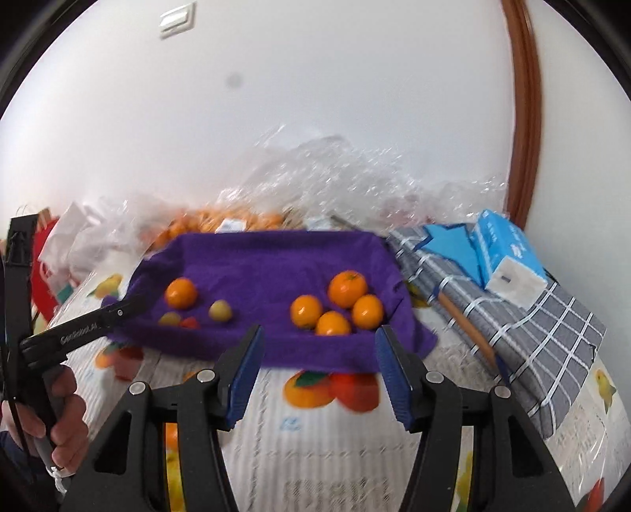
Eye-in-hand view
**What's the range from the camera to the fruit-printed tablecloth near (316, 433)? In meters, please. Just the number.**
0.158

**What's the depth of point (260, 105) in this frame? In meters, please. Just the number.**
0.389

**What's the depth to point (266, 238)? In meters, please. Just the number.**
0.368

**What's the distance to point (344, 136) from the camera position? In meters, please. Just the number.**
0.426

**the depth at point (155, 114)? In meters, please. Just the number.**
0.370

